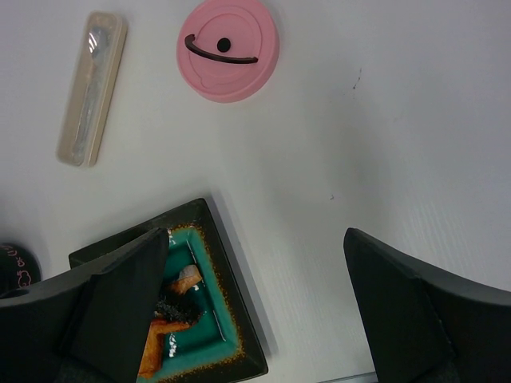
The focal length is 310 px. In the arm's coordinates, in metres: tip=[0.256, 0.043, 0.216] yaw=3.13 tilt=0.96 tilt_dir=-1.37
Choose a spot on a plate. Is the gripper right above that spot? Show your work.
Plate: at (219, 350)
Spot straight below the gripper: (310, 222)
Error right in the image ≈ -0.104 m
Error up in the image ≈ -0.146 m
Image right, in the arm's axes = (cos(yaw), sin(yaw)) = (cos(3.13), sin(3.13)) = (-1.000, 0.012)
Image up, in the arm's axes = (-sin(yaw), cos(yaw)) = (-0.012, -1.000)
Move = error right × image right + error up × image up = -0.104 × (-1.000, 0.012) + (-0.146) × (-0.012, -1.000) = (0.106, 0.145) m
Target = tip + move = (0.256, 0.043) + (0.106, 0.145) = (0.362, 0.188) m
Distance to move = √(0.106² + 0.145²) = 0.180 m
Lined up (within 0.02 m)? 0.180 ≥ 0.02, so no
